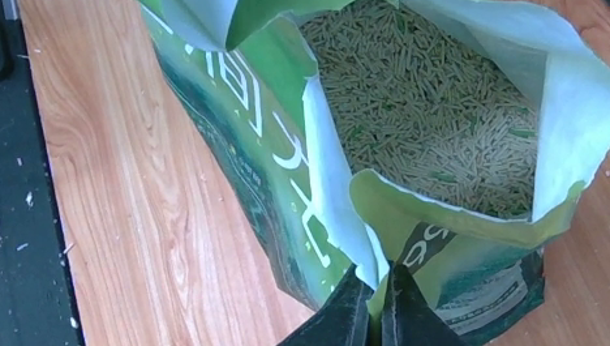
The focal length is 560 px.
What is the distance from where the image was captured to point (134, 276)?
1.228 feet

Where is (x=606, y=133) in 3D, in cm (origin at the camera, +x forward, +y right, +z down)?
(10.1, 5.7, -0.8)

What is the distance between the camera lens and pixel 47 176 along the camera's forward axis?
42.3cm

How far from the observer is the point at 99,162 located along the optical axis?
1.355 feet

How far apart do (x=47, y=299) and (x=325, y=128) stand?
33.0 cm

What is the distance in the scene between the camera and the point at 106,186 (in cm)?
40.5

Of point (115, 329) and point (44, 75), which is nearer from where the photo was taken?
point (115, 329)

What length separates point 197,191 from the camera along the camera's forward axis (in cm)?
38.0

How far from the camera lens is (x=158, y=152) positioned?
401 millimetres

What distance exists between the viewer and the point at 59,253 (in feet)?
1.303

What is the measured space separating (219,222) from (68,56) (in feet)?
0.633

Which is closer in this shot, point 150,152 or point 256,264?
point 256,264

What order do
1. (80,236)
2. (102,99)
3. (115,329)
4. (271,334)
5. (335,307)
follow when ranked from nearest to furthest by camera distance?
(335,307) → (271,334) → (115,329) → (80,236) → (102,99)

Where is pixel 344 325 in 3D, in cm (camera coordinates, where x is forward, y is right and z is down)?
(9.8, 0.7, 2.7)

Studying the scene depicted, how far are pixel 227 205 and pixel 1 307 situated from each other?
0.170m

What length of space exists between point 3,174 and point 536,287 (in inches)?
14.81

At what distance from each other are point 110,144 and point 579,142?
364mm

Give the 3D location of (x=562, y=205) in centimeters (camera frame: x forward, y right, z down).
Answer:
(10.4, 5.0, 0.6)

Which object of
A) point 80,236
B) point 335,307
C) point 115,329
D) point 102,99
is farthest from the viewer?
point 102,99

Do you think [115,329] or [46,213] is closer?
[115,329]

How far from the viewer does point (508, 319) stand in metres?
0.280

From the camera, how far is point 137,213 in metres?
0.390

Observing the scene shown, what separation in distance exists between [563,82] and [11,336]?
1.281 feet
